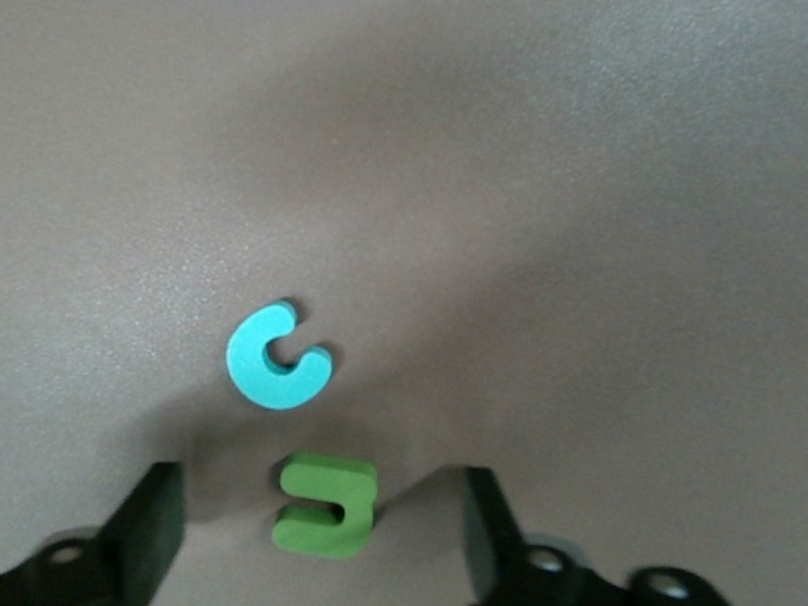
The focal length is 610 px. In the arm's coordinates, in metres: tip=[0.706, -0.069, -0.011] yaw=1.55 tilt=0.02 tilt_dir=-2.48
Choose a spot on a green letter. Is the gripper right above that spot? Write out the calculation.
Green letter: at (326, 506)
Where the gripper would land: (322, 505)
Gap right in the image ~ 0.002 m
Gap up in the image ~ 0.003 m
Image right, in the arm's axes = (cos(yaw), sin(yaw)) = (cos(1.55), sin(1.55)) = (0.021, 1.000)
Image up, in the arm's axes = (-sin(yaw), cos(yaw)) = (-1.000, 0.021)
Move = gap right * image right + gap up * image up = 0.002 * (0.021, 1.000) + 0.003 * (-1.000, 0.021) = (-0.003, 0.002) m
Goal = tip + move = (0.706, -0.069) + (-0.003, 0.002) = (0.703, -0.067) m
Distance to move = sqrt((-0.003)**2 + 0.002**2) = 0.004 m
Lined up (within 0.02 m)? 0.004 < 0.02, so yes
